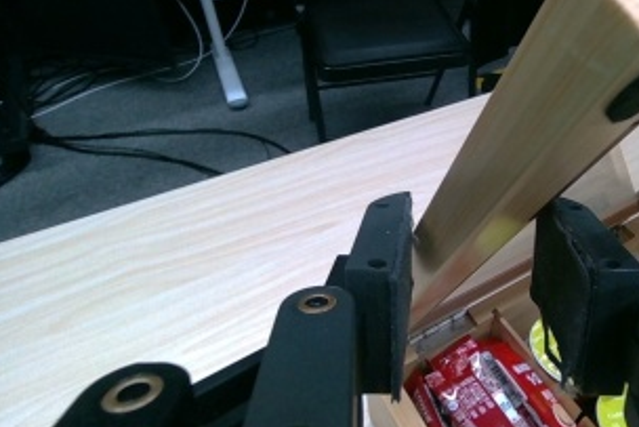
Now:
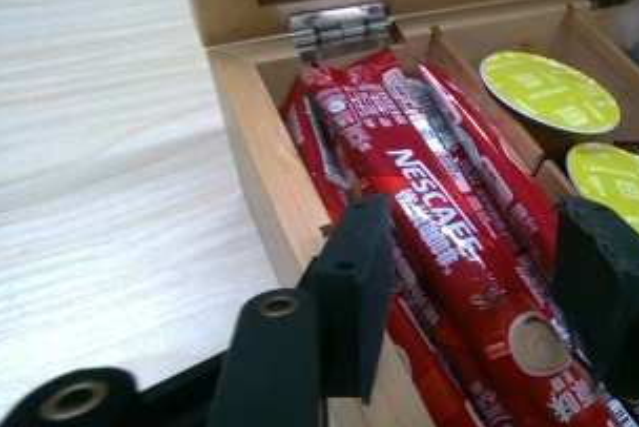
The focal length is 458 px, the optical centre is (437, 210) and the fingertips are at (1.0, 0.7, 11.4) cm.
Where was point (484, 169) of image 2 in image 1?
out of view
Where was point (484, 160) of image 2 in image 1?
out of view
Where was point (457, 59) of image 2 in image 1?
[513, 336]
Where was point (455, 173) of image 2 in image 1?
out of view
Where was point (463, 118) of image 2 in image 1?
[528, 396]
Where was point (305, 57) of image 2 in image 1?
[420, 356]
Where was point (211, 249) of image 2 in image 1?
out of view
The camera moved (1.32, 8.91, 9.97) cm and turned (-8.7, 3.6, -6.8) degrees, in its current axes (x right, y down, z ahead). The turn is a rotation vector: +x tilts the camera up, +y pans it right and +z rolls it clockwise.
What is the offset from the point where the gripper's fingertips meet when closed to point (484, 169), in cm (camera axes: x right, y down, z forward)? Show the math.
In image 1: out of view, so can't triangulate
Depth by eye ≈ 13.4 cm
Right of the camera = (x - centre x) · depth / focal length = (484 - 437) · 13.4 / 458 = 1.4 cm
Down from the camera = (y - centre y) · depth / focal length = (169 - 210) · 13.4 / 458 = -1.2 cm
From the fingertips = (right, down, depth) - fingertips = (1.4, -1.2, 13.4) - (1.0, 0.7, 11.4) = (0.4, -1.9, 2.0) cm
Between the fingers? no
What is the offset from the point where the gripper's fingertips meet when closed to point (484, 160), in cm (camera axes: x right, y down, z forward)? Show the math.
In image 1: out of view, so can't triangulate
Depth by eye ≈ 13.4 cm
Right of the camera = (x - centre x) · depth / focal length = (484 - 437) · 13.4 / 458 = 1.4 cm
Down from the camera = (y - centre y) · depth / focal length = (160 - 210) · 13.4 / 458 = -1.5 cm
From the fingertips = (right, down, depth) - fingertips = (1.4, -1.5, 13.4) - (1.0, 0.7, 11.4) = (0.4, -2.2, 2.0) cm
Between the fingers? no
